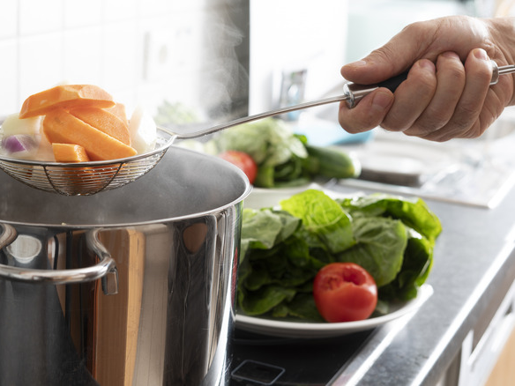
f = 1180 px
How far does the cucumber seen at 331,163 lie from the point of view of this shot? 163.6 centimetres
In this picture, how far from the camera is the white plate seen at 329,328? 109.2 centimetres
What's the distance to the red tomato seen at 344,293 from the camera position? 110.8 centimetres
Need depth of the leafy green vegetable seen at 332,241 from the camera. 117.6 centimetres
Of the sliced carrot seen at 65,99 and the point at 318,27, which is a longer way from the camera? The point at 318,27
Give the 3D distance separating the white plate seen at 329,328 and the leafy green vegetable seen at 332,241. 11.5 centimetres
How far does the camera sit from the point at 12,75? 133.4 centimetres
